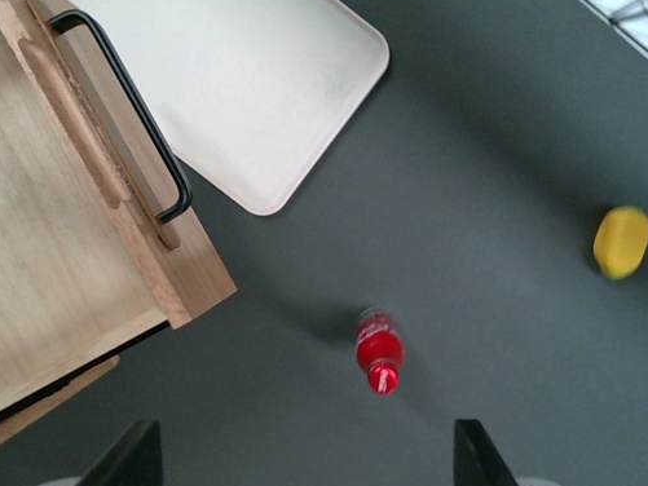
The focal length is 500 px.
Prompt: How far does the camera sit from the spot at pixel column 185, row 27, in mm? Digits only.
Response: 626

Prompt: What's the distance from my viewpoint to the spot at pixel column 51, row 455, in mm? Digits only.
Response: 700

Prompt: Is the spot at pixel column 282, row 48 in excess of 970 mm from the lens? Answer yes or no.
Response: no

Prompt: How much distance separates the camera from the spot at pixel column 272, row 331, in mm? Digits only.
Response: 659

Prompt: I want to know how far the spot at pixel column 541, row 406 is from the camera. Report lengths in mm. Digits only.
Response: 644

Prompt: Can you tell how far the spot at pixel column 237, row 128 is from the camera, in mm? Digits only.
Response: 633

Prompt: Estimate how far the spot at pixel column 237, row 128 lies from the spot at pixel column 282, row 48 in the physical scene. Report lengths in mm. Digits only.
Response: 113

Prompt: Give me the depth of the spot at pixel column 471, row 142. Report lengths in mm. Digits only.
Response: 617

